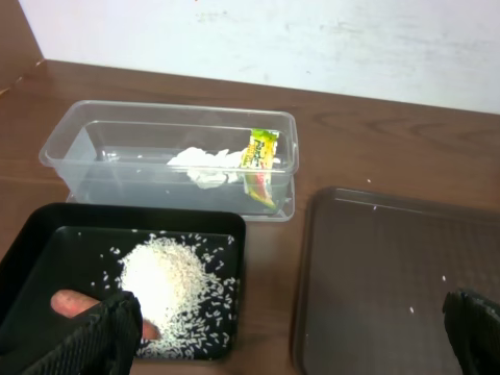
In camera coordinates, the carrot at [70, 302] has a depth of 378 mm.
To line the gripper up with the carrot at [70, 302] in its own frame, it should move 249 mm left and 210 mm down.
